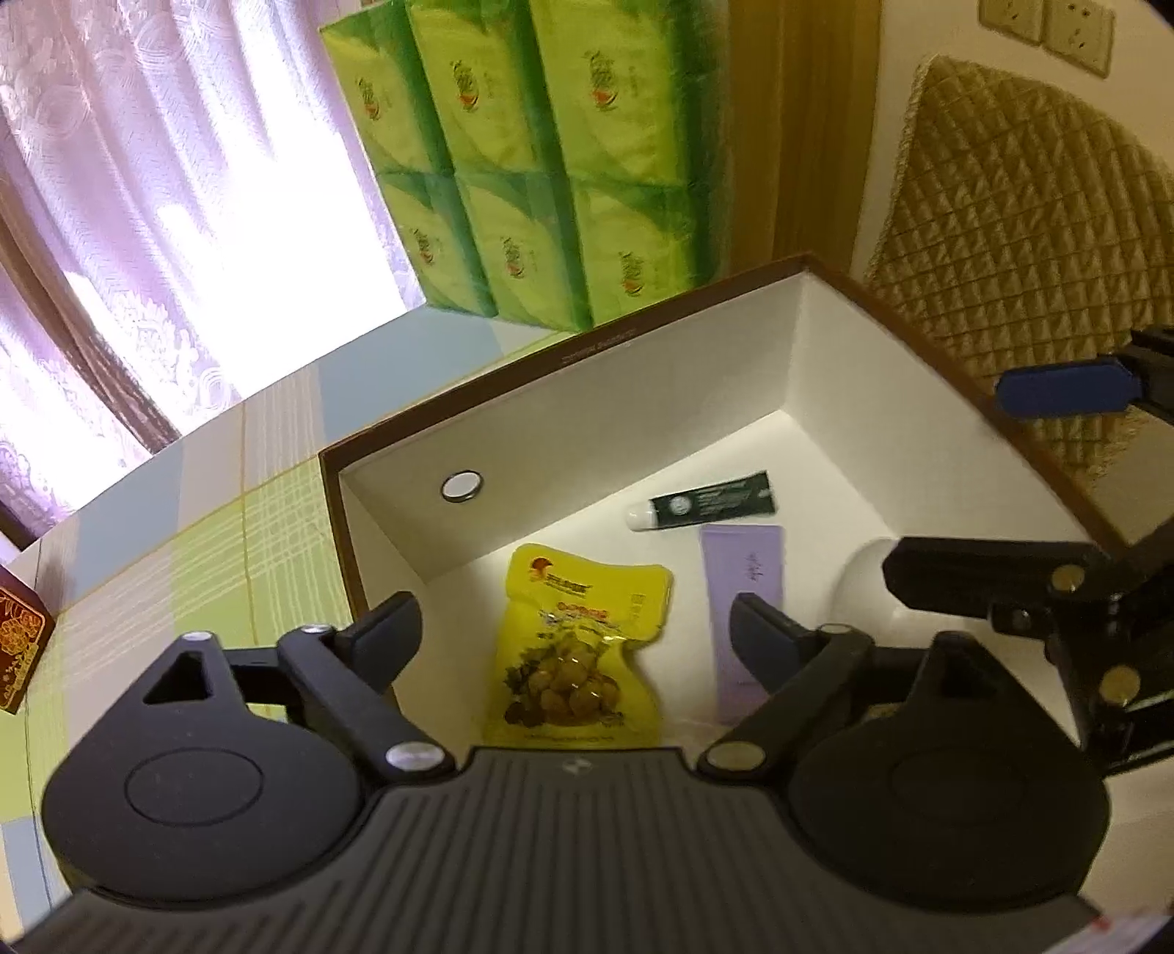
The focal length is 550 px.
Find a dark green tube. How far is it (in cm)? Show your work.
Location: (705, 504)
Opposite edges: (628, 527), (773, 492)
Size in the image = √((773 − 628)² + (527 − 492)²) = 149 px
Real size ≈ 8.3 cm
Depth = focal length × real size ÷ size in the image = 550 × 8.3 ÷ 149 = 30.6 cm
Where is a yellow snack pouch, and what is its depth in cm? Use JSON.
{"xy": [581, 654], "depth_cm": 23.5}
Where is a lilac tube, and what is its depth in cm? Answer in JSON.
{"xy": [741, 561], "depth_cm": 26.5}
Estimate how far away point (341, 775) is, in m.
0.054
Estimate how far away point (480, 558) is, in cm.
29.1
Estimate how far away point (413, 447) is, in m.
0.215
